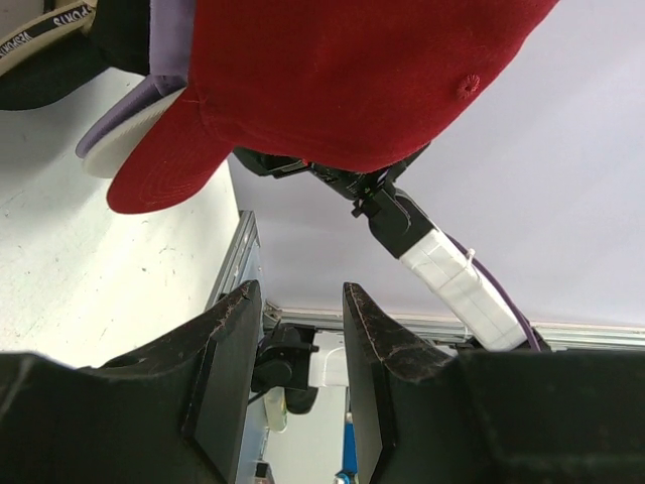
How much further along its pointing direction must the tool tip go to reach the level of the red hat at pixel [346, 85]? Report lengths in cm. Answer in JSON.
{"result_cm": 4.2}

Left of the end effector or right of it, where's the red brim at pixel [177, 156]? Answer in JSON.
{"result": "left"}

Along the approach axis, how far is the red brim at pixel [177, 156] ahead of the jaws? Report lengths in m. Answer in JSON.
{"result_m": 0.056}

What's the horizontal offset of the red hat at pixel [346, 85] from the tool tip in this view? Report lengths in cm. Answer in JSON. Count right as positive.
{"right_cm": 1.5}

